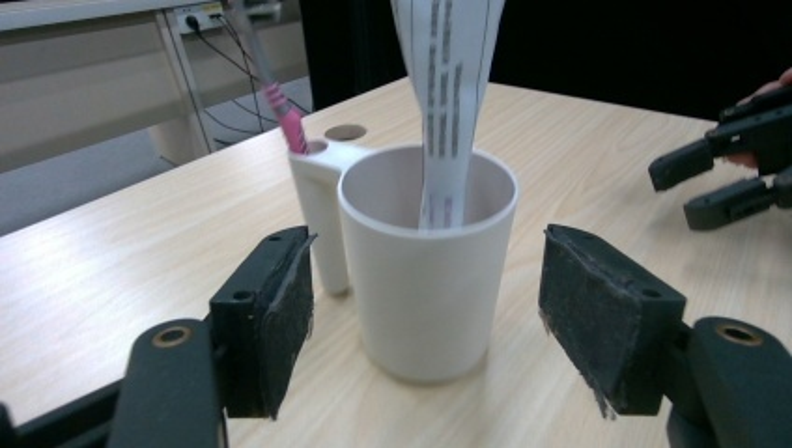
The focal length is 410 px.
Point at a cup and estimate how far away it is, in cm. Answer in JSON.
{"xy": [424, 273], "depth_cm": 15.0}
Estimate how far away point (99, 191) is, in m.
1.66
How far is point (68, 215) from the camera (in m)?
0.35
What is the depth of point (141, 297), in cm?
26.0
